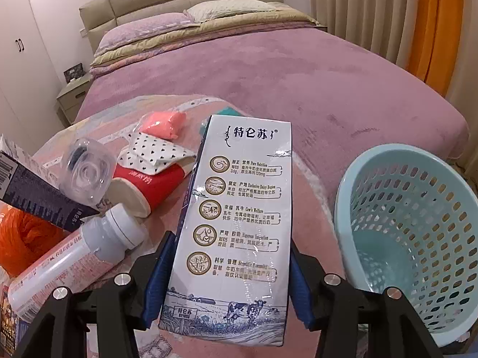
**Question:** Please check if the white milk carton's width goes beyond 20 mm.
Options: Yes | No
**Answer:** Yes

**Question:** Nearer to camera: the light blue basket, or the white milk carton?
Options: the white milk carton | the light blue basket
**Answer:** the white milk carton

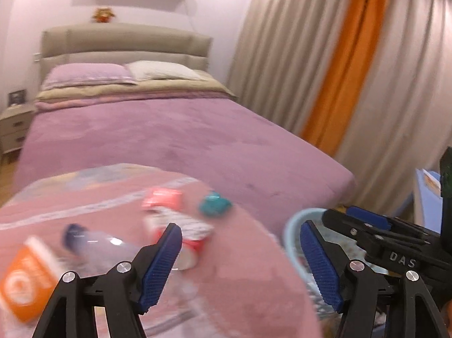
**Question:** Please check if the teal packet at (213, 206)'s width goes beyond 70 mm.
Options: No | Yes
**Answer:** No

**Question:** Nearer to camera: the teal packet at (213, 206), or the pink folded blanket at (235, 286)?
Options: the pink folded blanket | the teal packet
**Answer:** the pink folded blanket

